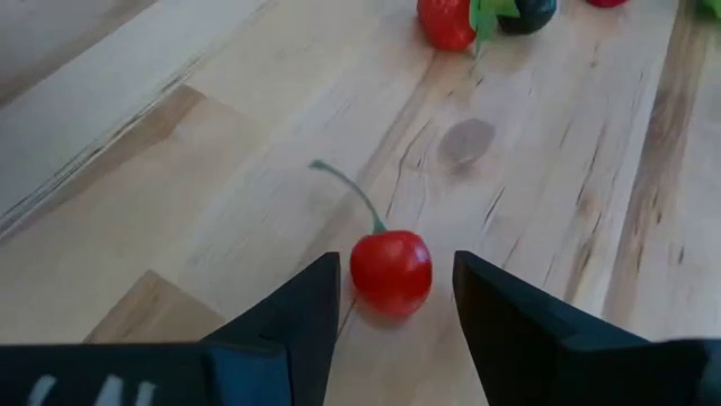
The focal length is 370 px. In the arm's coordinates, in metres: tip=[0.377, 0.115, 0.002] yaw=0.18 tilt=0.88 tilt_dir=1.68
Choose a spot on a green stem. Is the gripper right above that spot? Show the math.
Green stem: pixel (376, 221)
Going straight down, the gripper lands at: (401, 268)
Gap right in the picture ≈ -0.006 m
Gap up in the picture ≈ 0.018 m
Picture right, in the arm's axes = (cos(yaw), sin(yaw)) = (cos(0.18), sin(0.18)) = (0.984, 0.179)
Picture up, in the arm's axes = (-sin(yaw), cos(yaw)) = (-0.179, 0.984)
Move = gap right × picture right + gap up × picture up = -0.006 × (0.984, 0.179) + 0.018 × (-0.179, 0.984) = (-0.009, 0.017) m
Target = tip + move = (0.377, 0.115) + (-0.009, 0.017) = (0.368, 0.132) m
Distance to move = √((-0.009)² + 0.017²) = 0.019 m
Lined up (within 0.02 m)? 0.019 < 0.02, so yes
